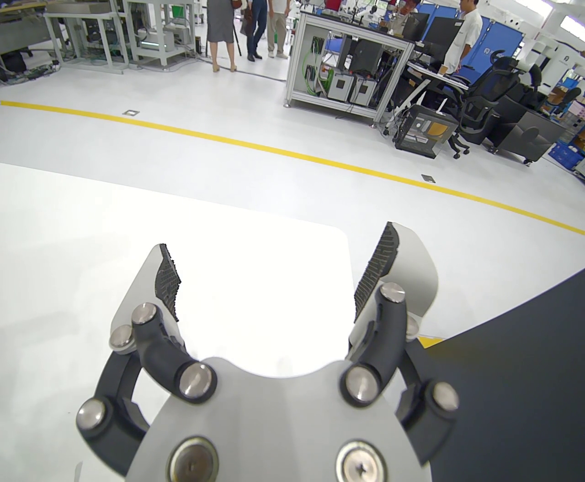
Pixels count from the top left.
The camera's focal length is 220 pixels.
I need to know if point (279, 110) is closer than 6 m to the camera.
yes

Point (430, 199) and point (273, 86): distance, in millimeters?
2676 mm

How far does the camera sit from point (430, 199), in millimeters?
1830 mm

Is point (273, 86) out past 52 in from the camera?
yes

